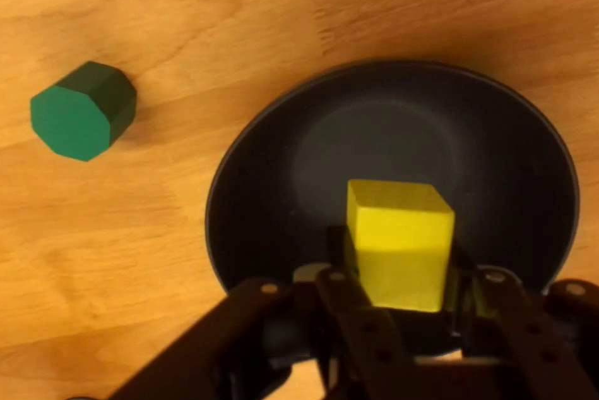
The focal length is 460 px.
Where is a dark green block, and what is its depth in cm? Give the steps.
Pixel: (83, 109)
Edge pixels: (43, 140), (130, 83)
Span in the image = √((130 - 43)² + (140 - 83)²) = 104 px
True span ≈ 5.2 cm
Depth = focal length · true span / span in the image = 460 · 5.2 / 104 = 23.0 cm
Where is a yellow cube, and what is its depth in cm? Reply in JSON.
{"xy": [399, 212], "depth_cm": 14.1}
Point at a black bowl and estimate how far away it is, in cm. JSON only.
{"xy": [419, 122], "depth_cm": 25.3}
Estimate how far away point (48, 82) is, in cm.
25.3
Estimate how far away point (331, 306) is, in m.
0.109
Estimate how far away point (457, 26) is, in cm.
22.8
